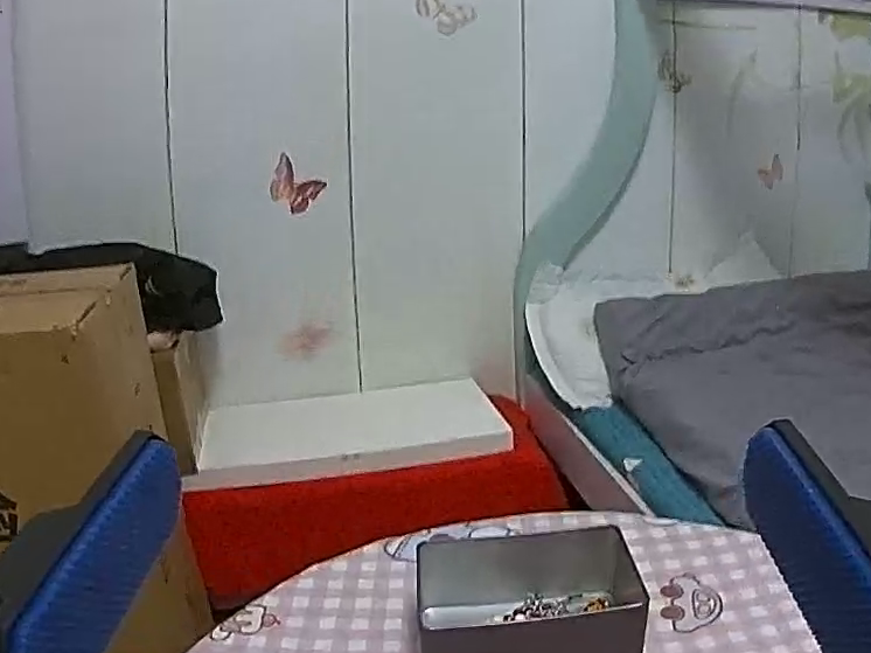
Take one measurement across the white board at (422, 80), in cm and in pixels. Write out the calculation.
Real span ≈ 38.1 cm
Endpoints: (348, 81), (520, 79)
Span in the image = √((520 − 348)² + (81 − 79)²) = 172 px
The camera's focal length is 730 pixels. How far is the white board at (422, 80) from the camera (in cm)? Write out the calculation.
Depth = focal length × real span ÷ span in the image = 730 × 38.1 ÷ 172 = 161.7 cm
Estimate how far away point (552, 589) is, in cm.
48.1
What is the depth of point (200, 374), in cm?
147.7
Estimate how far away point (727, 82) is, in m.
1.721
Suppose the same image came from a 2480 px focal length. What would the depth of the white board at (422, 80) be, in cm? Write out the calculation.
Depth = focal length × real span ÷ span in the image = 2480 × 38.1 ÷ 172 = 549.3 cm
